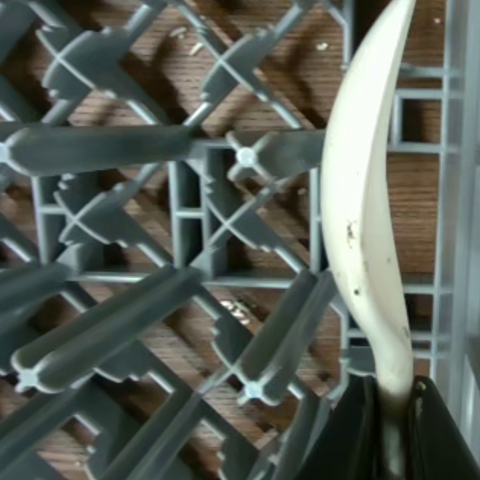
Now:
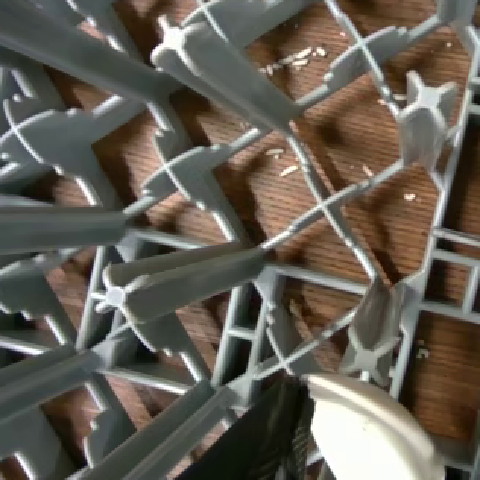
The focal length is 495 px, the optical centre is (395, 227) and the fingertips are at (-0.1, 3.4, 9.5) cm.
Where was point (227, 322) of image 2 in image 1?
[172, 206]
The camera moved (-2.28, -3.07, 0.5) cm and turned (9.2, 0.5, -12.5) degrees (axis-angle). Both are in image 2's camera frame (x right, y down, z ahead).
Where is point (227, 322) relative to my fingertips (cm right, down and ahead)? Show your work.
Same point in image 1: (172, 206)
Lens distortion: small
Without the rotation = (172, 206) rotated by (-9.2, -0.5, 12.5) degrees = (168, 237)
Disparity in y = 237 - 322 = -85 px
Pixels from centre = 237 - 227 = 10 px
Depth = (focal length × move down - pixels from centre × move ahead) / disparity = (495 × (-3.07) - 10 × 0.5) / (-85) = (-1519.65 - 5) / (-85) = -1524.65 / (-85) = 17.9 cm
Right of the camera = (x - centre x) × depth / focal length = (227 - 395) × 17.9 / 495 = -6.1 cm
Down from the camera = (y - centre y) × depth / focal length = (322 - 227) × 17.9 / 495 = 3.4 cm
Offset = (right, down, depth) - fingertips = (-6.1, 3.4, 17.9) - (-0.1, 3.4, 9.5) = (-6.0, 0.0, 8.4) cm
Between the fingers? no
